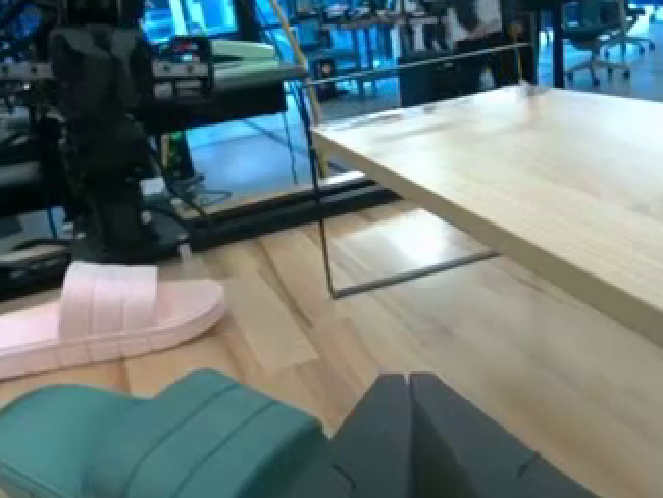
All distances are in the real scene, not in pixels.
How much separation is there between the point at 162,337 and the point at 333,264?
190mm

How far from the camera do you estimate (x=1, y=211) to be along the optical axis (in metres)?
1.029

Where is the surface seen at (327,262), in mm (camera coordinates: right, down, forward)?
(-3, 13, 613)

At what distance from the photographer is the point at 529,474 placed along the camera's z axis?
0.068 metres

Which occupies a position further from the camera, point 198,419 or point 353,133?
point 353,133

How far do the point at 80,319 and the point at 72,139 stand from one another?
23.4cm

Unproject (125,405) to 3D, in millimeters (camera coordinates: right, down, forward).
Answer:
(-126, 96, 403)

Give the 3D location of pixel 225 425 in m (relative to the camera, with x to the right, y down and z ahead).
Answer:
(-0.051, 0.086, 0.318)

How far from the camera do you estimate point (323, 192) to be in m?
0.828

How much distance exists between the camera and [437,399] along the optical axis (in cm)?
9.1

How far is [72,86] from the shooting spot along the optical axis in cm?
51.6

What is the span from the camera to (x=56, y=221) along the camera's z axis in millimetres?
1005

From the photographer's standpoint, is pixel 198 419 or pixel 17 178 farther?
pixel 17 178

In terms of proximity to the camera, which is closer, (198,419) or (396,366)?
(198,419)

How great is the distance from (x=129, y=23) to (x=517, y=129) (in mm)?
341

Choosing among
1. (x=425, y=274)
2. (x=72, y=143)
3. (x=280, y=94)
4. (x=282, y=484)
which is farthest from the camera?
(x=280, y=94)

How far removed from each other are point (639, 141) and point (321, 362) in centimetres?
25.2

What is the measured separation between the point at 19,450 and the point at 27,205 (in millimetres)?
748

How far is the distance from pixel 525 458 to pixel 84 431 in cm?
35.4

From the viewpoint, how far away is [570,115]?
0.454 meters

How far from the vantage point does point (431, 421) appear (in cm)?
8.4

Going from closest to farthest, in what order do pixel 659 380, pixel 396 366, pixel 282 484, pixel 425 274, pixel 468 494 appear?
pixel 468 494 → pixel 282 484 → pixel 659 380 → pixel 396 366 → pixel 425 274

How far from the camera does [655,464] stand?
1.055 feet
